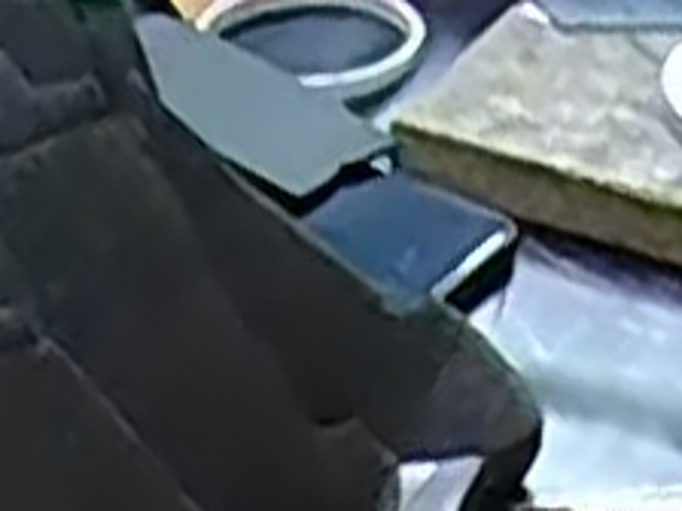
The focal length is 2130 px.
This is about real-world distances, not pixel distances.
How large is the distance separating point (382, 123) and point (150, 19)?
4.57 inches

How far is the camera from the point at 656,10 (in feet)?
2.52

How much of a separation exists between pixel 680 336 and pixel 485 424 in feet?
0.45

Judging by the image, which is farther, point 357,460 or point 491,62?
point 491,62

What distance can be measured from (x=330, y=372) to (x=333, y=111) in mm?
238

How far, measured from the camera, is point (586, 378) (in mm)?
627

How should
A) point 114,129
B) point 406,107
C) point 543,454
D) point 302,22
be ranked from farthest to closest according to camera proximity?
point 302,22 → point 406,107 → point 543,454 → point 114,129

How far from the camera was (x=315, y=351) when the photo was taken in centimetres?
50.7

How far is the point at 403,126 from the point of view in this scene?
717mm

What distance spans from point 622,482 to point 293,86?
22.1 centimetres

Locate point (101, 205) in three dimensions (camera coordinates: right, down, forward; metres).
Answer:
(-0.053, -0.011, 0.474)

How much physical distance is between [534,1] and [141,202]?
1.079 ft

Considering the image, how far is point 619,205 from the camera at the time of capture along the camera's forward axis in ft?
2.21

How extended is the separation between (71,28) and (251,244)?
2.55 inches

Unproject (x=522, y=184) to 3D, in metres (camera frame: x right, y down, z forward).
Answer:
(0.059, -0.023, 0.688)

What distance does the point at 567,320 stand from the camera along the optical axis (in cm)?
65.0

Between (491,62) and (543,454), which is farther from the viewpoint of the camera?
(491,62)

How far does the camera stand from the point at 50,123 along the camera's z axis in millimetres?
468

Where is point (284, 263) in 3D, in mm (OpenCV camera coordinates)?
(-13, 2, 500)

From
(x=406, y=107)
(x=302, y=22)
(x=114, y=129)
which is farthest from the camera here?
(x=302, y=22)

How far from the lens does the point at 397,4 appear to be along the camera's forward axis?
2.613ft

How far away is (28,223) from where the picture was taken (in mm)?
467
